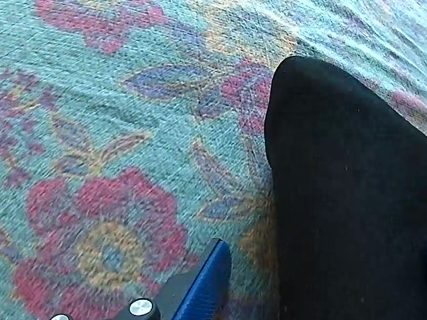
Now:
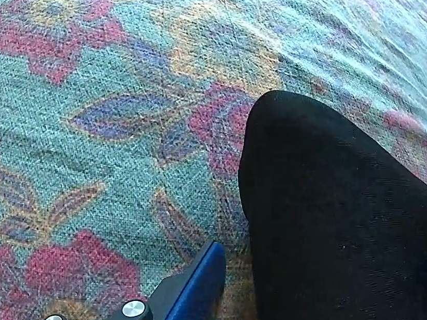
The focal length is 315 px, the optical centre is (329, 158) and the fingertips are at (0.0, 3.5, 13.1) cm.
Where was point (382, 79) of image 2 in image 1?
[391, 64]
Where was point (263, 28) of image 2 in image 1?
[283, 16]
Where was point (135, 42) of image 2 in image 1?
[175, 24]
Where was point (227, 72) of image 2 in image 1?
[253, 50]
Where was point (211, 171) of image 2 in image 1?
[240, 128]
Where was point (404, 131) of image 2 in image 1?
[411, 109]
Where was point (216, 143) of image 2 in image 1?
[244, 106]
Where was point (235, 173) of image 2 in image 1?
[260, 131]
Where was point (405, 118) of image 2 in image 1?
[412, 99]
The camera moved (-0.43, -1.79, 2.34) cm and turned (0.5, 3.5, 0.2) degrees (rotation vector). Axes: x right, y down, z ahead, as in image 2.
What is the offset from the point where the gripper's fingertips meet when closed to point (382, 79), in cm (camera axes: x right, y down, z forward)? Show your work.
Same point in image 1: (391, 64)
Lens distortion: too large to triangulate
Depth by eye ≈ 25.3 cm
Right of the camera ≈ 4.4 cm
Down from the camera ≈ -6.6 cm
Offset = (right, down, depth) - fingertips = (4.4, -6.6, 25.3) - (0.0, 3.5, 13.1) = (4.4, -10.1, 12.2) cm
Between the fingers? no
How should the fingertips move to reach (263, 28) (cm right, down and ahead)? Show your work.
Same point in image 1: (283, 16)
Lens distortion: too large to triangulate
Depth by eye ≈ 17.6 cm
Right of the camera ≈ -4.0 cm
Down from the camera ≈ -7.9 cm
Offset = (right, down, depth) - fingertips = (-4.0, -7.9, 17.6) - (0.0, 3.5, 13.1) = (-4.0, -11.4, 4.5) cm
Between the fingers? no
